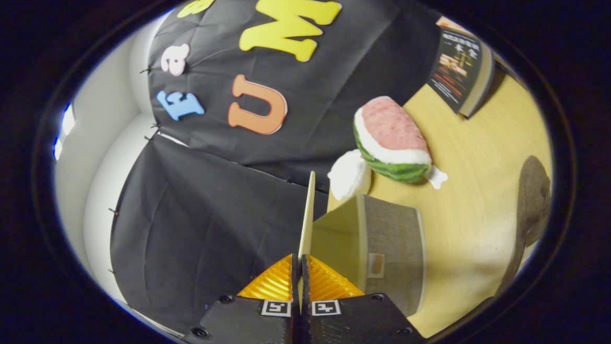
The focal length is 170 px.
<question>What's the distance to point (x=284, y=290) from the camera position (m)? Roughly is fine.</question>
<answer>0.08 m</answer>
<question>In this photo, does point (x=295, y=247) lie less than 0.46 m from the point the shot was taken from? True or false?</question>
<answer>false</answer>
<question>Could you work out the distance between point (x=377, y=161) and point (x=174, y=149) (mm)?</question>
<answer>1325 mm</answer>
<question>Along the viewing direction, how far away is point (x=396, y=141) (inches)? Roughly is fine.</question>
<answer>12 in</answer>
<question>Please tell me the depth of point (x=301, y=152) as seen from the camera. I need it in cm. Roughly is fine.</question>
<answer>91 cm</answer>
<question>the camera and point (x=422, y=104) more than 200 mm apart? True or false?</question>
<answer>true</answer>
